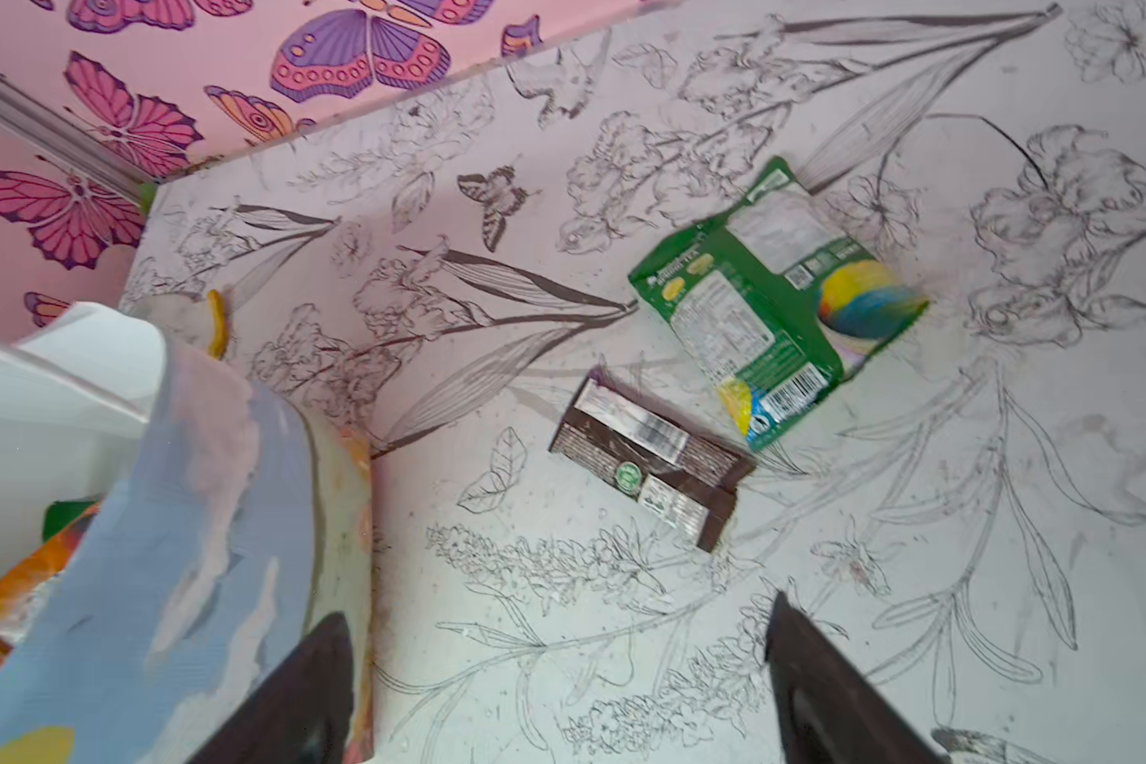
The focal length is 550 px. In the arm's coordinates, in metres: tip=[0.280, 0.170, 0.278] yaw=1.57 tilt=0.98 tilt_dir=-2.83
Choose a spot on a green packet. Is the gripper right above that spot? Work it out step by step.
Green packet: pixel (780, 303)
Where the gripper would land: (741, 618)
Gap right in the image ≈ 0.051 m
Gap up in the image ≈ 0.164 m
Image right, in the arm's axes = (cos(yaw), sin(yaw)) = (cos(1.57), sin(1.57)) = (0.001, 1.000)
Image up, in the arm's axes = (-sin(yaw), cos(yaw)) = (-1.000, 0.001)
Move = gap right * image right + gap up * image up = 0.051 * (0.001, 1.000) + 0.164 * (-1.000, 0.001) = (-0.164, 0.051) m
New position = tip + move = (0.280, 0.170) + (-0.164, 0.051) = (0.116, 0.221) m
Distance to move = sqrt((-0.164)^2 + 0.051^2) = 0.172 m
Lined up (within 0.02 m)? 0.172 >= 0.02, so no
